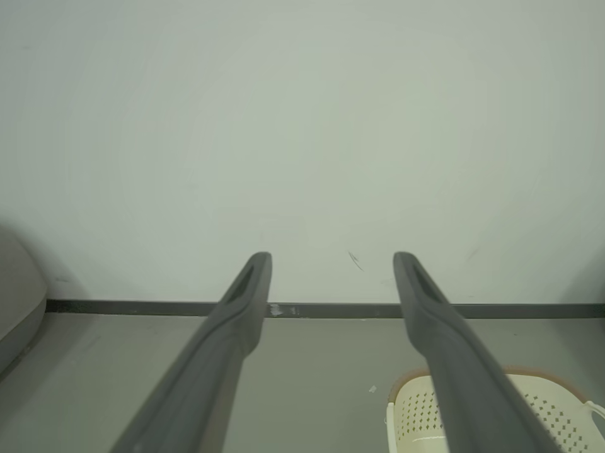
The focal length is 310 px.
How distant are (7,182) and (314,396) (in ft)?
2.431

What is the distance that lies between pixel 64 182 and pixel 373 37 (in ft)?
2.080

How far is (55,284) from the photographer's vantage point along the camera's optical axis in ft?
2.627

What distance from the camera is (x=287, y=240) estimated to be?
64.3cm

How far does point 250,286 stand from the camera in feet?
0.309

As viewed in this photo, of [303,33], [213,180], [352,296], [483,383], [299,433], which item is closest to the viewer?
[483,383]

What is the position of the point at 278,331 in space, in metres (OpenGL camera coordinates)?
(-0.049, -0.232, -0.692)

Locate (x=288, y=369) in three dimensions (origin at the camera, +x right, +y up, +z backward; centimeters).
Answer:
(-2.4, -27.9, -61.1)

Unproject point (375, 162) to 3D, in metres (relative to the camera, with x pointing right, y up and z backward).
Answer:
(0.130, 0.114, -0.530)

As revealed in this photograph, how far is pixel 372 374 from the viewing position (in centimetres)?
58.6

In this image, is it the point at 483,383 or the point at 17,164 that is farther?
the point at 17,164

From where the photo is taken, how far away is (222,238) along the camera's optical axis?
2.176 ft

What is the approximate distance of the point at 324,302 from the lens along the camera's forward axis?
28.35 inches

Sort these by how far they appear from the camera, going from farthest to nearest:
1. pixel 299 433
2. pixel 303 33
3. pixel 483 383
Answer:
1. pixel 299 433
2. pixel 303 33
3. pixel 483 383

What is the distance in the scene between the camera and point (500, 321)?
0.660 metres

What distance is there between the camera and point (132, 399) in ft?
1.900

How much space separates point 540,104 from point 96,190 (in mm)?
817

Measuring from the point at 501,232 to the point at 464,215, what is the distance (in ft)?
0.292

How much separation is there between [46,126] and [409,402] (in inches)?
30.30

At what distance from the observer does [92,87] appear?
20.95 inches

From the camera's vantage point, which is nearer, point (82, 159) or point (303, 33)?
point (303, 33)

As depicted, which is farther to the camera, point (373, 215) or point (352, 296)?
point (352, 296)

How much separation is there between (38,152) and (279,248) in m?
0.489
